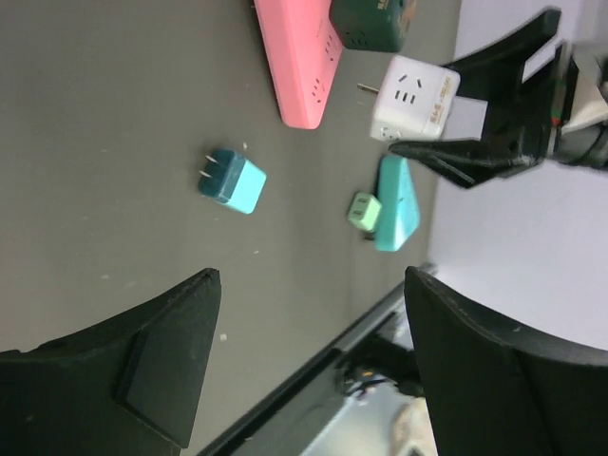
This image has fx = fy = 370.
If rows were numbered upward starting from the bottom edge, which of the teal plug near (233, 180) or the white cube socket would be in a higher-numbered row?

the white cube socket

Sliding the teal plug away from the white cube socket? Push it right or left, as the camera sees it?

left

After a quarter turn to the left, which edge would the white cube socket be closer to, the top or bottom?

top

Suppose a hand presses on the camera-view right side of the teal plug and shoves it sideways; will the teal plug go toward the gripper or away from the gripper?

away from the gripper

